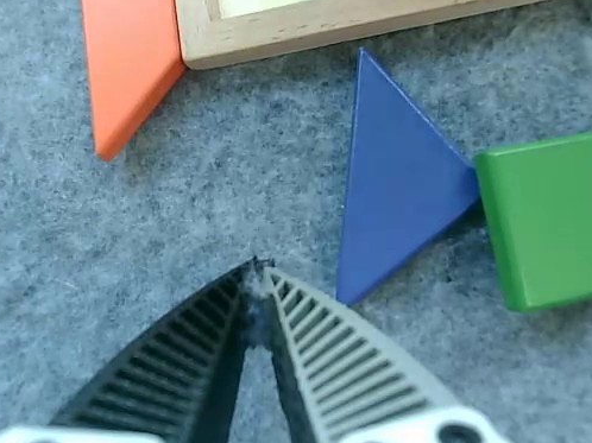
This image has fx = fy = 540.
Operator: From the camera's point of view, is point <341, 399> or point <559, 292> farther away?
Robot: point <559, 292>
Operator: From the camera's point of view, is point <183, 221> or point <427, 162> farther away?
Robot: point <183, 221>
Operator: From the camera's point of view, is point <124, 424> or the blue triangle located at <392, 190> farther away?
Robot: the blue triangle located at <392, 190>
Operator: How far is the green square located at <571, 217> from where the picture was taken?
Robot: about 113 millimeters
